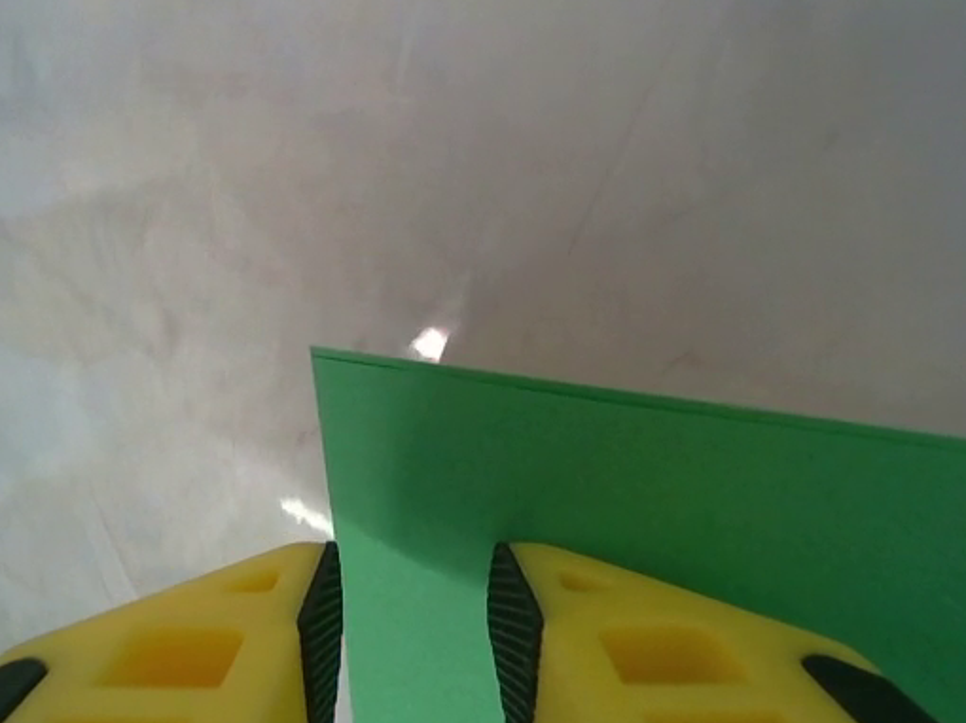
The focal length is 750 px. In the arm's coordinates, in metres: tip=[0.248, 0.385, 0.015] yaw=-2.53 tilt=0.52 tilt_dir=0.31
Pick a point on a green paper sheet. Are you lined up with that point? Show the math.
Green paper sheet: at (874, 538)
Spot straight below the gripper: (436, 559)
Error right in the picture ~ 0.047 m
Error up in the picture ~ 0.018 m
Picture right, in the arm's axes = (cos(yaw), sin(yaw)) = (cos(-2.53), sin(-2.53)) = (-0.819, -0.574)
Picture up, in the arm's axes = (-sin(yaw), cos(yaw)) = (0.574, -0.819)
Move = error right * picture right + error up * picture up = 0.047 * (-0.819, -0.574) + 0.018 * (0.574, -0.819) = (-0.028, -0.042) m
New position = tip + move = (0.248, 0.385) + (-0.028, -0.042) = (0.220, 0.343) m
Length of the move = sqrt((-0.028)**2 + (-0.042)**2) = 0.050 m
Lined up (within 0.02 m)? 0.050 >= 0.02, so no
